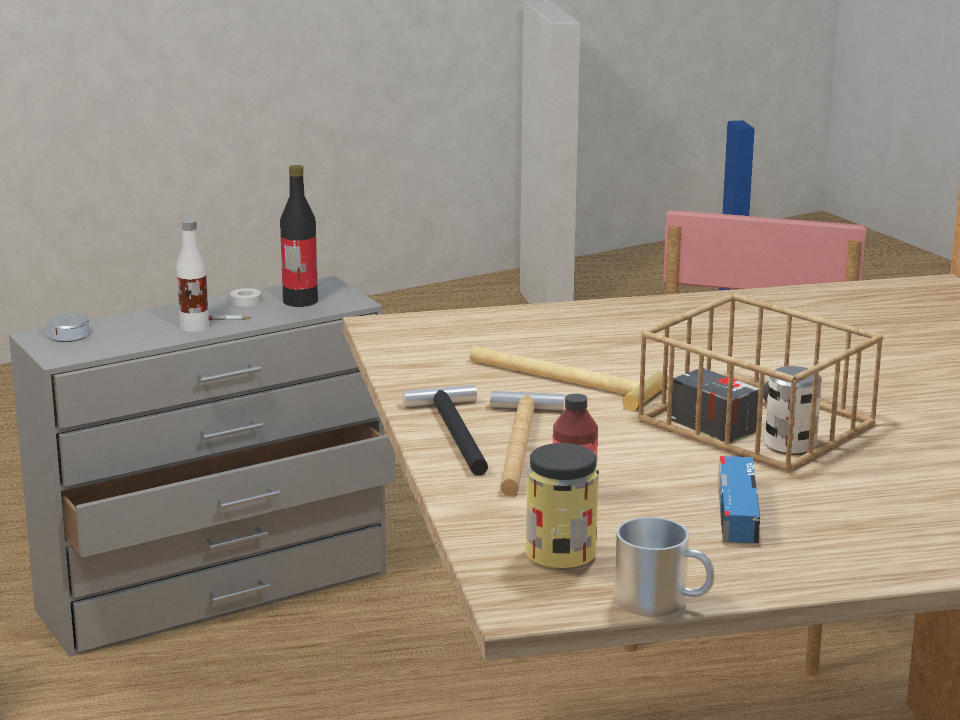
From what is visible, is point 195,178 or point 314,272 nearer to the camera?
point 314,272

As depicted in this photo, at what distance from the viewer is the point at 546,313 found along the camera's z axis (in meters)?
3.203

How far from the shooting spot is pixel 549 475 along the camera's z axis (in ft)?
7.514

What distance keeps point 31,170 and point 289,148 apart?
2.643 feet

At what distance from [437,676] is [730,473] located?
1488 mm

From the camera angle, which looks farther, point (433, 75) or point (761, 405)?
point (433, 75)

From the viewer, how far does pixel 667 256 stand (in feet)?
13.185

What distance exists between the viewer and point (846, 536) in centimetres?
242.5

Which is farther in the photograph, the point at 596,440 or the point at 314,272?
the point at 314,272

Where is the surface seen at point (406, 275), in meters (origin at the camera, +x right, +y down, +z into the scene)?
(-0.239, -0.275, 6.071)

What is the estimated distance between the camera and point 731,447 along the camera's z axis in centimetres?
266.1

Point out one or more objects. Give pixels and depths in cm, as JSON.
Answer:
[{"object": "box", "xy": [738, 500], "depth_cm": 243.3}, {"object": "hammer", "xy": [521, 428], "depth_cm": 268.2}]

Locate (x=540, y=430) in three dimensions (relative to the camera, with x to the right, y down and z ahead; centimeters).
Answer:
(8.9, 10.3, 273.9)

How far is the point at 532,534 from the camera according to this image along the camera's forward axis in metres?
2.333

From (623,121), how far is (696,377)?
3.665m

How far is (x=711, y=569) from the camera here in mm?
2211

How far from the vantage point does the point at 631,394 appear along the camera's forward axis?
110.22 inches

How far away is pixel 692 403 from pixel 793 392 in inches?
8.23
